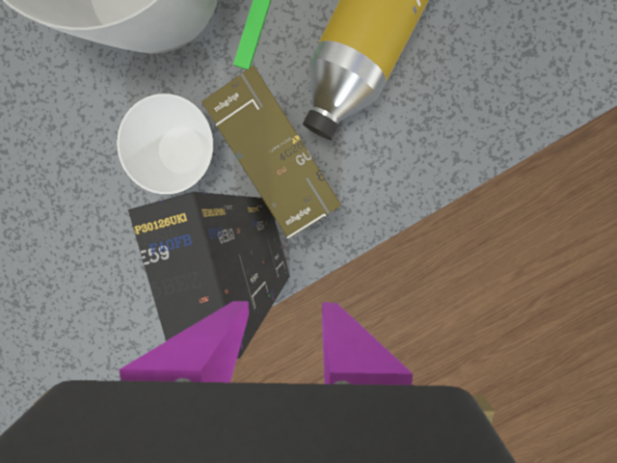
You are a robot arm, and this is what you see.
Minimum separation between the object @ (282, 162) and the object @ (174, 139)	14 millimeters
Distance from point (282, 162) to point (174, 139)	156 millimeters
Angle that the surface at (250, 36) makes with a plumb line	90 degrees
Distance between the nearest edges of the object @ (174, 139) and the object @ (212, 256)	35 millimeters
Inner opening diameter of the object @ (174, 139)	86 millimeters
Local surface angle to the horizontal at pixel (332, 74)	36 degrees
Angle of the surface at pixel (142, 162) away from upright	31 degrees
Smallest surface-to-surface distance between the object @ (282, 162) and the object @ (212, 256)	9 millimeters
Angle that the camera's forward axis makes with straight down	6 degrees
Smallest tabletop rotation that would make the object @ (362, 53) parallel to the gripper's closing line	63 degrees
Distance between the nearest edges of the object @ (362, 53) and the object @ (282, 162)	9 millimeters
